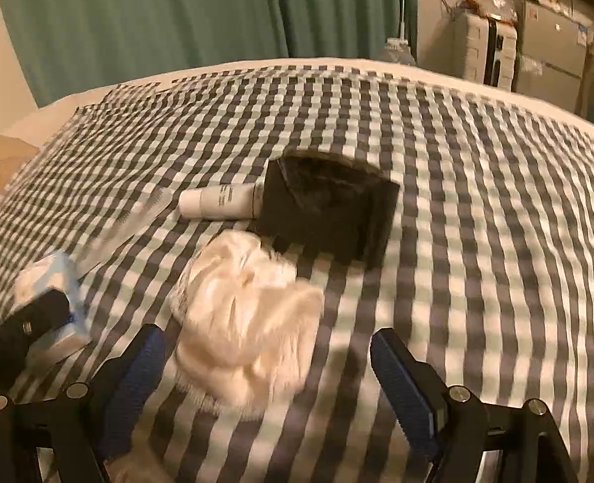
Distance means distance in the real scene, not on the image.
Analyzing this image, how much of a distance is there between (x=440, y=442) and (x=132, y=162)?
0.30 metres

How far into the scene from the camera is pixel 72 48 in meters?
0.58

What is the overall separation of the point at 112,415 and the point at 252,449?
0.07m

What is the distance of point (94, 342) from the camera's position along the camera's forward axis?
5.60 inches

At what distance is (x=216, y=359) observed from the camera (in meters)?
0.11

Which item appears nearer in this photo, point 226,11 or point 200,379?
point 200,379

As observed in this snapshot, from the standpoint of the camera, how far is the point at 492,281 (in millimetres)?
138

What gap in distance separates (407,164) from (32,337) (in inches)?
9.66

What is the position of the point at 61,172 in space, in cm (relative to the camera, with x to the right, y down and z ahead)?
(-27.1, -8.3, 27.2)

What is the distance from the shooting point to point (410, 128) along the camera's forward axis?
0.754 feet

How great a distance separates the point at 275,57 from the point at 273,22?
0.832 ft

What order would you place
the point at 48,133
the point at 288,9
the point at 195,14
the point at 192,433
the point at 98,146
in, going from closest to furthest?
the point at 192,433 → the point at 98,146 → the point at 48,133 → the point at 195,14 → the point at 288,9

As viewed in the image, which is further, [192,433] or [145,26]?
[145,26]

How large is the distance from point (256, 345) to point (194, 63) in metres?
1.34

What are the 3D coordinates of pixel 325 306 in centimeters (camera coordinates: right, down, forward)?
(1.4, 3.1, 14.7)

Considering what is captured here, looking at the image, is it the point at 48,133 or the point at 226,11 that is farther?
the point at 226,11

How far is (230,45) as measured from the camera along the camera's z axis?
133.3 centimetres

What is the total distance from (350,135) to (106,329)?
0.721 ft

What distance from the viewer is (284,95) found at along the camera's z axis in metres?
0.28

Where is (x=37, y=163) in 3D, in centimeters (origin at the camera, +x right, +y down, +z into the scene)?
(-35.5, -11.2, 30.0)

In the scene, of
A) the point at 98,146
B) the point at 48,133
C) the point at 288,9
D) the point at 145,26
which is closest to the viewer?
the point at 98,146

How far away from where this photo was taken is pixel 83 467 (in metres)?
0.04

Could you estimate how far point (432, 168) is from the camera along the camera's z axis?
199 millimetres
